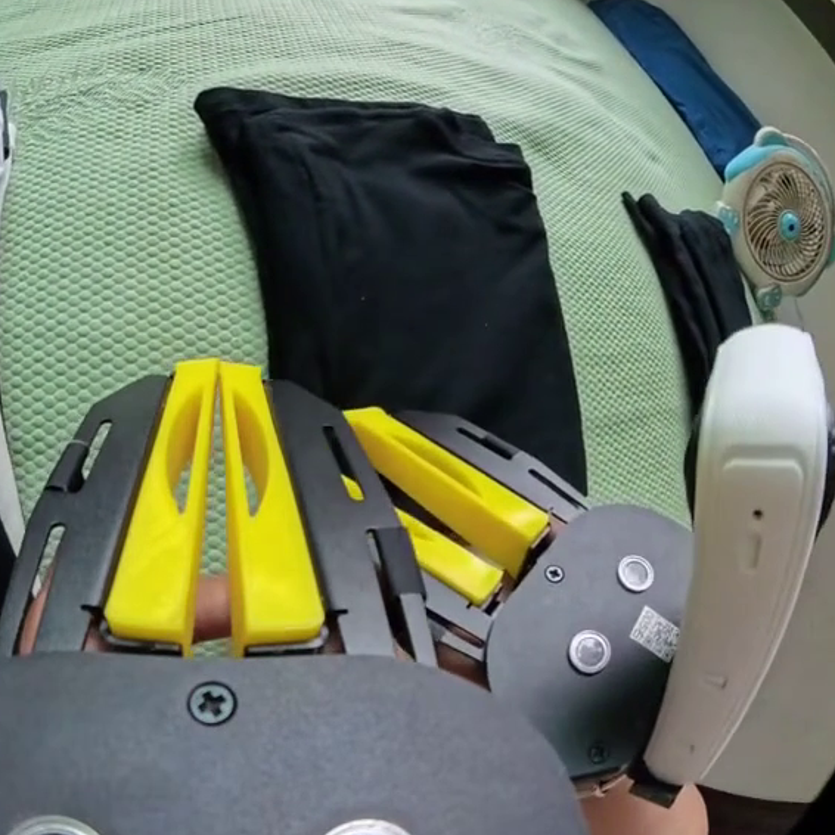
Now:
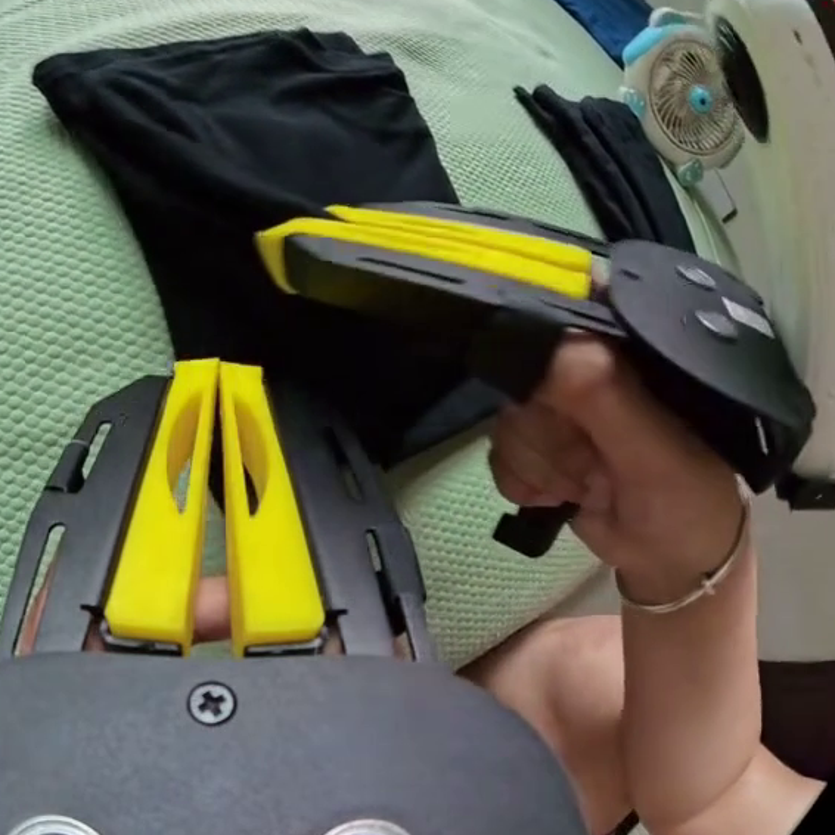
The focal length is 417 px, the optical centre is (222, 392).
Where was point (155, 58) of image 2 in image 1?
[311, 111]
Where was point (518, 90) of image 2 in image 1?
[625, 196]
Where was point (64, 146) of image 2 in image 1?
[216, 178]
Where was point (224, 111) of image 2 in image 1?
[368, 177]
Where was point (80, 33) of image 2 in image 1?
[238, 67]
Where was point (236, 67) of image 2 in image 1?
[383, 136]
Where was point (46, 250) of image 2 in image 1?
[187, 275]
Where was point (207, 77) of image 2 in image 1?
[356, 140]
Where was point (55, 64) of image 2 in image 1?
[220, 97]
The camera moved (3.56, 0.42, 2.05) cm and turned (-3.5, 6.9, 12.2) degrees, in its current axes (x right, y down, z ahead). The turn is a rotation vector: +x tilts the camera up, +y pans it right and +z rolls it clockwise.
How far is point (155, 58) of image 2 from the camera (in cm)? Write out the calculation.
Same point in image 1: (311, 111)
Lens distortion: too large to triangulate
Depth ≈ 24.2 cm
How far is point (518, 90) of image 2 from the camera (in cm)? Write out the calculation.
Same point in image 1: (625, 196)
Lens distortion: too large to triangulate
Depth ≈ 34.1 cm
